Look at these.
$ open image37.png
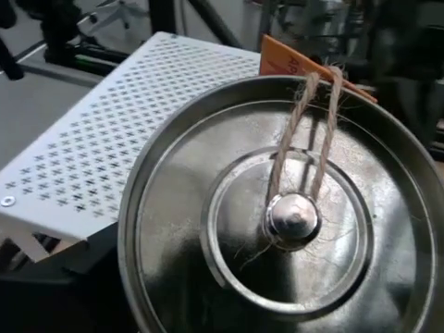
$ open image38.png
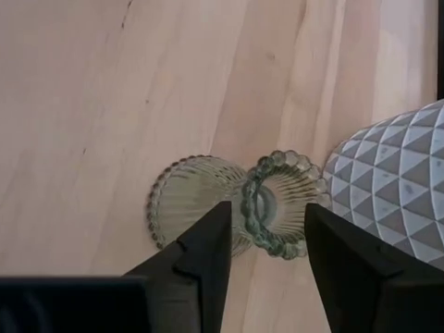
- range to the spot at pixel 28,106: 0.157 m
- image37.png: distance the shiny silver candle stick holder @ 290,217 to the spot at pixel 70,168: 0.246 m
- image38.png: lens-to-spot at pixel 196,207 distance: 0.178 m
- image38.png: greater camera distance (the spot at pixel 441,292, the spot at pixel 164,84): The spot at pixel 164,84
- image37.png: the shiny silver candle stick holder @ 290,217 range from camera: 0.070 m
